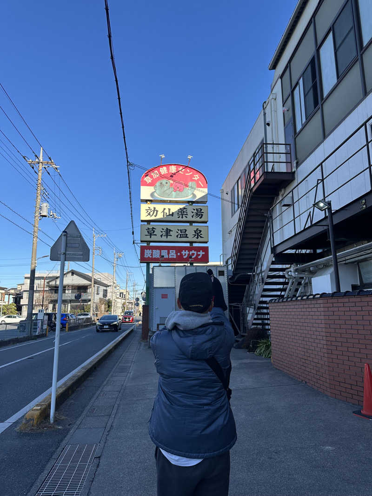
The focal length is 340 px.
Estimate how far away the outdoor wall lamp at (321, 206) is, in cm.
702.0
